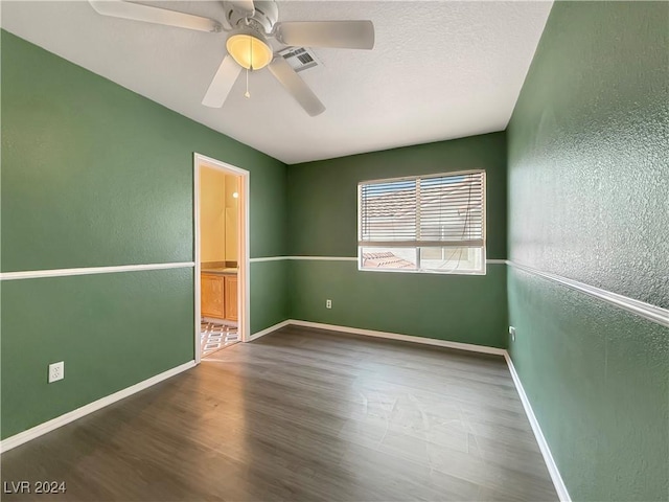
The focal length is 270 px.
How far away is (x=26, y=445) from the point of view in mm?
1635

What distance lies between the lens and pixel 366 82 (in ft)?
6.75

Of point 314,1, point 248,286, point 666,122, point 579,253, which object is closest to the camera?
point 666,122

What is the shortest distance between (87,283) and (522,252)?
131 inches

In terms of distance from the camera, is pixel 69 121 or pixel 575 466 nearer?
pixel 575 466

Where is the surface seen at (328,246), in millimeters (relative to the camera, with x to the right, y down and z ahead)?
(-86, -70, 4012)

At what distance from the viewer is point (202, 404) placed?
6.81 feet

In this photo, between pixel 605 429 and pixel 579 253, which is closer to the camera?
pixel 605 429

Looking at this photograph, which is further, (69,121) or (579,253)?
(69,121)

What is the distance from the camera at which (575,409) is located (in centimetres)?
115

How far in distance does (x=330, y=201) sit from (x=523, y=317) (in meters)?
2.72

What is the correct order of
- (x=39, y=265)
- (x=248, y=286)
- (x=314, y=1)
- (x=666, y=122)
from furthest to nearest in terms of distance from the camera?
(x=248, y=286) → (x=39, y=265) → (x=314, y=1) → (x=666, y=122)

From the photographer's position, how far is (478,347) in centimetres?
312

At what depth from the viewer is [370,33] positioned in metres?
1.17

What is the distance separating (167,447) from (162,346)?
110cm

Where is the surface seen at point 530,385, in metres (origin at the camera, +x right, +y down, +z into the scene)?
(1.38, 0.95, 1.89)

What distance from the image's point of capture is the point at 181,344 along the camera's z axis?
2668 millimetres

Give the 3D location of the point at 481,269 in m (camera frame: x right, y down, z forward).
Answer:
(1.74, 0.22, 3.18)

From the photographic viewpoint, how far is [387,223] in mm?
3639

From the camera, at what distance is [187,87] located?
216 cm

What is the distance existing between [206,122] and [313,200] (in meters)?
1.72

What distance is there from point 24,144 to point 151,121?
36.0 inches

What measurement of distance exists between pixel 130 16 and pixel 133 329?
2174 mm
